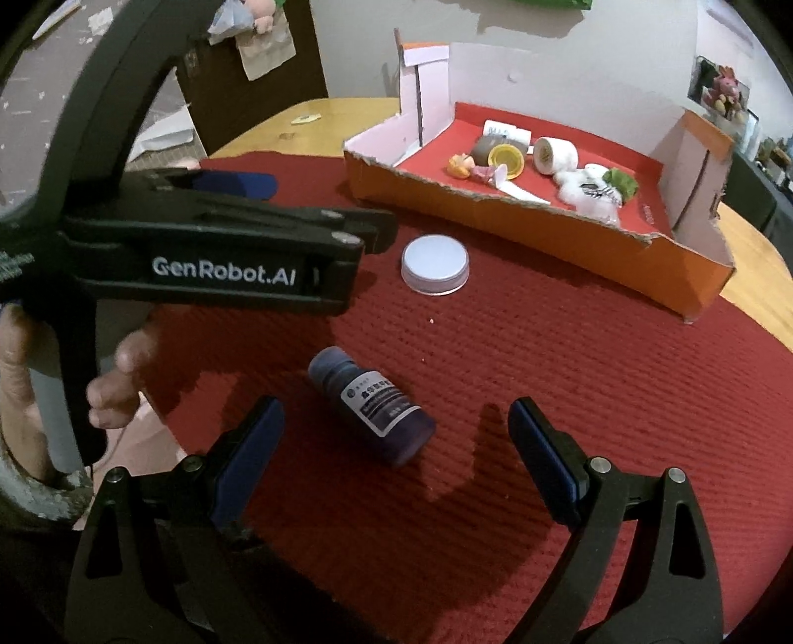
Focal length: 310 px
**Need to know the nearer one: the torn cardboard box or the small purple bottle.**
Looks like the small purple bottle.

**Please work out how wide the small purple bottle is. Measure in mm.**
Roughly 24 mm.

